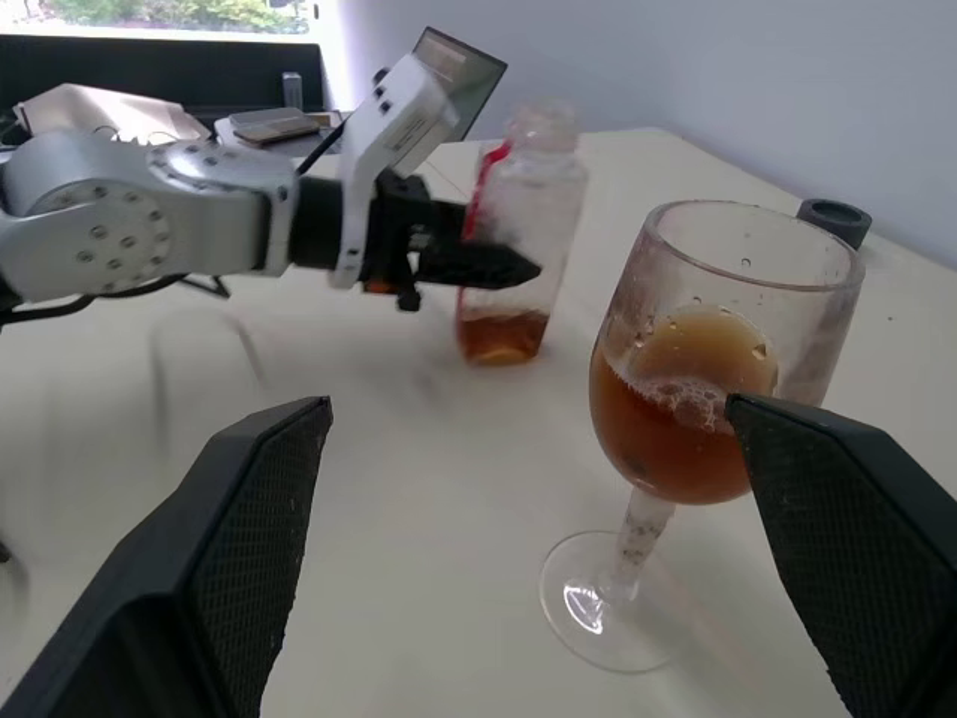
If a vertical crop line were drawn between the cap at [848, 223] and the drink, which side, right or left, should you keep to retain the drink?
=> left
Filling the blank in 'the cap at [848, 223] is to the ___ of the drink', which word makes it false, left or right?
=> left
